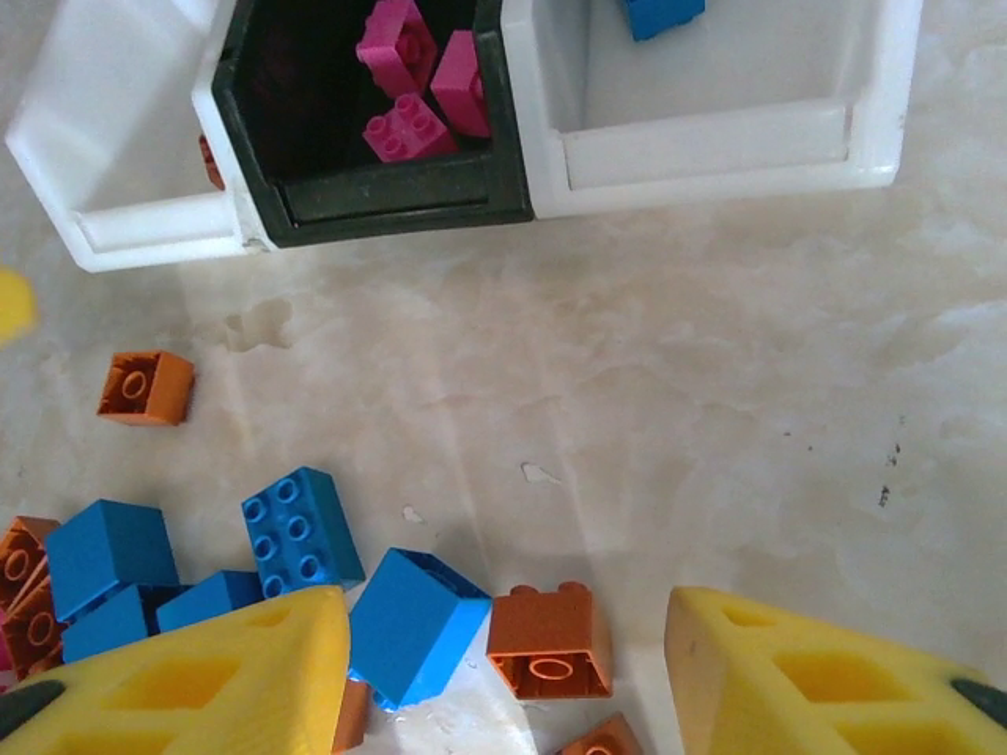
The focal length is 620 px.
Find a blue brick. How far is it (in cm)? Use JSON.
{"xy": [417, 617], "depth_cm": 19.5}
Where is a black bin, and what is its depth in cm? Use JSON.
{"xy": [295, 95], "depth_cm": 27.4}
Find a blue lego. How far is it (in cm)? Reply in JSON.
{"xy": [114, 546], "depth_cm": 24.8}
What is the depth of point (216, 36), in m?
0.25
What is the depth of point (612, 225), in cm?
25.4
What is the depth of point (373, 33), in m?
0.29
